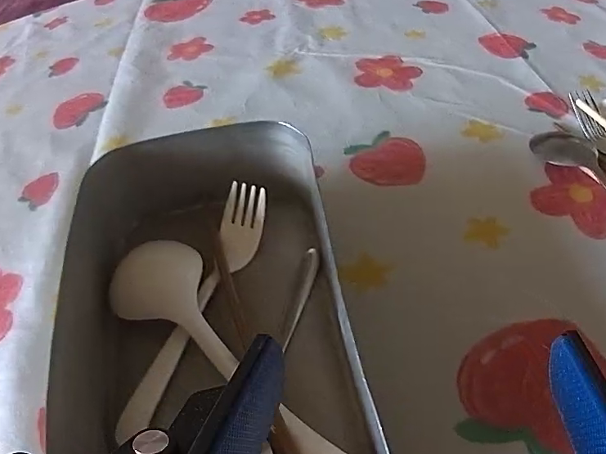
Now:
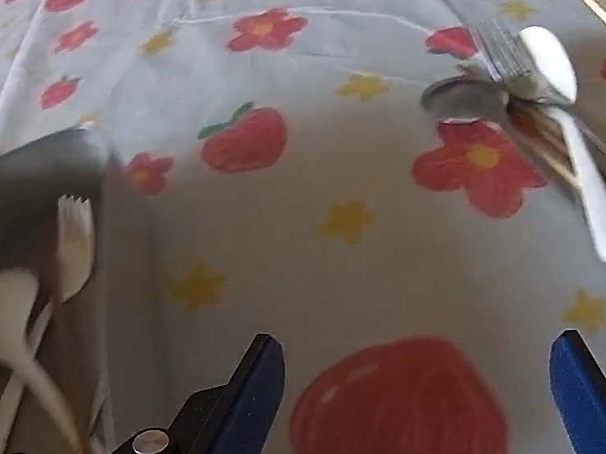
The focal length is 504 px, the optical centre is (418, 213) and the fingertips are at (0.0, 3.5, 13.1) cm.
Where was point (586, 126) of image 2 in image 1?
out of view
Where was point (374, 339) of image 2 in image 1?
[518, 318]
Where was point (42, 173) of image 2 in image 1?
[218, 158]
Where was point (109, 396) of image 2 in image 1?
[352, 342]
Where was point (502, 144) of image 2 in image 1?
[594, 185]
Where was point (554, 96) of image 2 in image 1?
out of view
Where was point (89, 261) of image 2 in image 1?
[257, 241]
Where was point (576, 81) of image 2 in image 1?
out of view
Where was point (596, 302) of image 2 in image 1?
out of view
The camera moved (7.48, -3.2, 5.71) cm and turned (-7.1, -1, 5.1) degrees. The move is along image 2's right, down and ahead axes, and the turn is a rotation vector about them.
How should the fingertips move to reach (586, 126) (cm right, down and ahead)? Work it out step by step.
Match in image 1: out of view, so can't triangulate
Depth ≈ 24.8 cm
Right of the camera ≈ 8.7 cm
Down from the camera ≈ -4.5 cm
Offset = (right, down, depth) - fingertips = (8.7, -4.5, 24.8) - (0.0, 3.5, 13.1) = (8.7, -8.0, 11.7) cm
Is that point where the fingertips would close? no
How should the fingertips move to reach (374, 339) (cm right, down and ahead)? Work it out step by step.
Match in image 1: (518, 318)
Lens distortion: small
Without the rotation = (518, 318) rotated by (7.1, 1, -5.1) degrees = (532, 245)
Parallax in x = 532 - 374 = 158 px
Pixels from centre = 532 - 418 = 114 px
Depth = (focal length · move right - pixels from centre · move ahead) / parallax = (504 · 7.48 - 114 · 5.71) / 158 = (3769.92 - 650.94) / 158 = 3118.98 / 158 = 19.7 cm
Right of the camera = (x - centre x) · depth / focal length = (374 - 418) · 19.7 / 504 = -1.7 cm
Down from the camera = (y - centre y) · depth / focal length = (339 - 213) · 19.7 / 504 = 4.9 cm
Offset = (right, down, depth) - fingertips = (-1.7, 4.9, 19.7) - (0.0, 3.5, 13.1) = (-1.7, 1.4, 6.6) cm
Is that point where the fingertips would close? no
